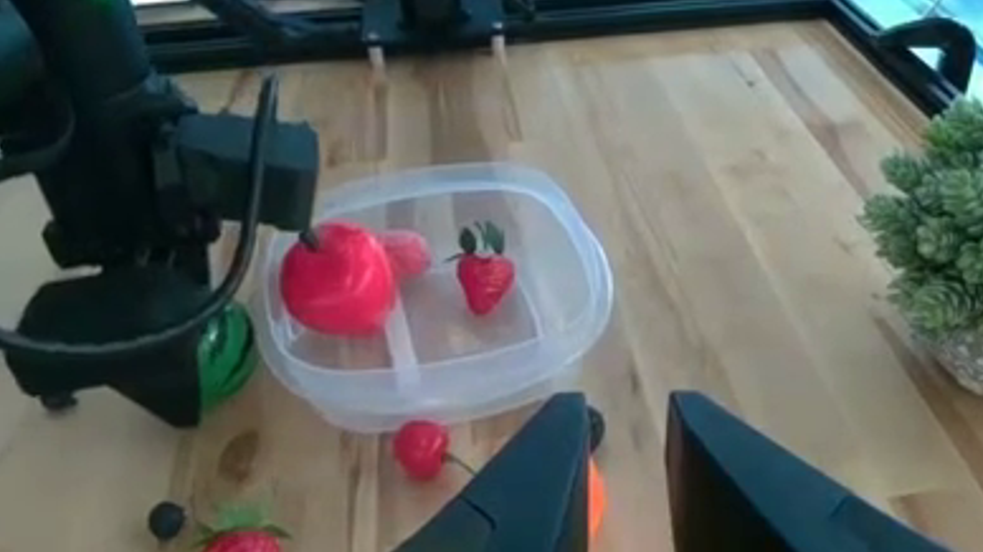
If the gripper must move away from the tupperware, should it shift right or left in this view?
right
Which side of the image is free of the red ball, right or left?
right
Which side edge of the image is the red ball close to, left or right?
left
